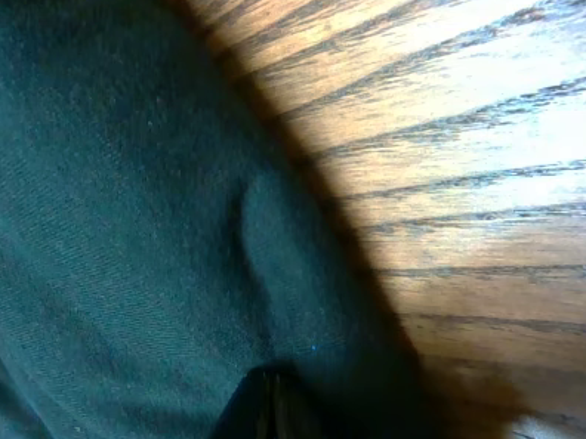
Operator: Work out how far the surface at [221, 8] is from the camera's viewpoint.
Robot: Close to 10.1 cm.
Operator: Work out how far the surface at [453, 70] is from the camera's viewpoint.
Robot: Close to 7.7 cm.
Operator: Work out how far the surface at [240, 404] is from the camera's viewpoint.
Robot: Close to 7.6 cm.
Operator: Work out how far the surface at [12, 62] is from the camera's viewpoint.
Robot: Close to 10.6 cm.
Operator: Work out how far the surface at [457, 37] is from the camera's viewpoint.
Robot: Close to 7.5 cm.
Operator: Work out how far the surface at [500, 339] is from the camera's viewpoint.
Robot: Close to 8.4 cm.
